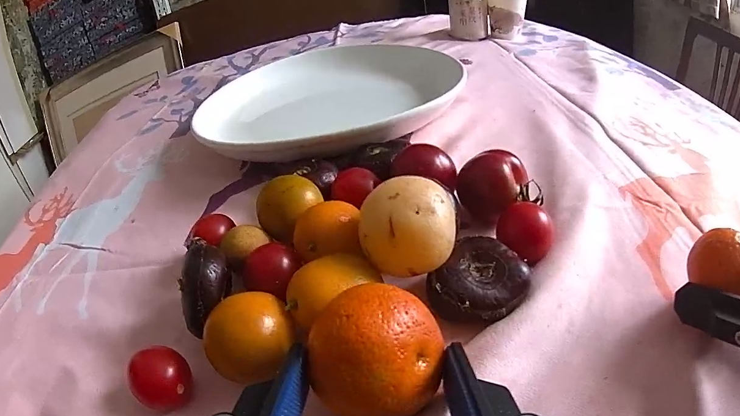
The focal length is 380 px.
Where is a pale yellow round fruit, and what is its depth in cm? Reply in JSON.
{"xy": [406, 226], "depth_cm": 14.1}
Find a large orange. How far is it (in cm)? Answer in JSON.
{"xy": [377, 351], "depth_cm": 10.3}
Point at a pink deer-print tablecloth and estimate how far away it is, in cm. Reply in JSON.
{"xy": [563, 151], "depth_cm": 25.1}
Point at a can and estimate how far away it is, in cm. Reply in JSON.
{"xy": [466, 14], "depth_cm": 50.4}
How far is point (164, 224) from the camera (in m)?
0.245
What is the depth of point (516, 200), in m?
0.184
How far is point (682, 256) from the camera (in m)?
0.160
